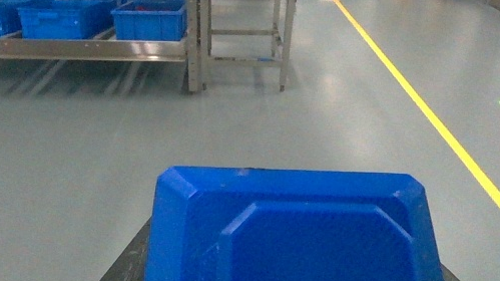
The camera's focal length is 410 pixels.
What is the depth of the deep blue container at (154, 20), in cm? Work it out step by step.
Physical size ≈ 34.9 cm
Edges: (114, 20), (183, 20)
Size in the image = 183 - 114 = 69 px
Depth = focal length * physical size / size in the image = 410 * 34.9 / 69 = 207.4 cm
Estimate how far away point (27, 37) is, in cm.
208.9
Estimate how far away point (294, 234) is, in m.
0.063
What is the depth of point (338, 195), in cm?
6.7
